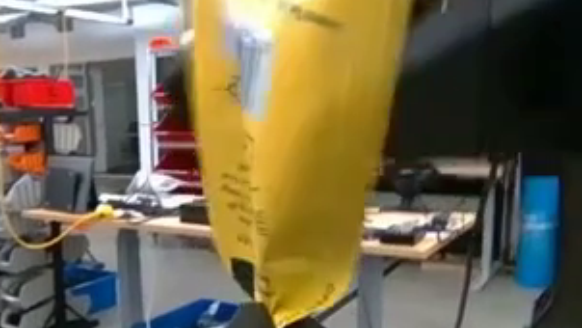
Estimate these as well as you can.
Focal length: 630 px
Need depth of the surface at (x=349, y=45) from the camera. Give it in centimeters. about 8.9cm
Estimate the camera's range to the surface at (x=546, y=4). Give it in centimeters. about 11.9cm
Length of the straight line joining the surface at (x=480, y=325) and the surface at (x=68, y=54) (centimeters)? about 396.9cm
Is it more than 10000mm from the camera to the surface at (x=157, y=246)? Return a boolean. false
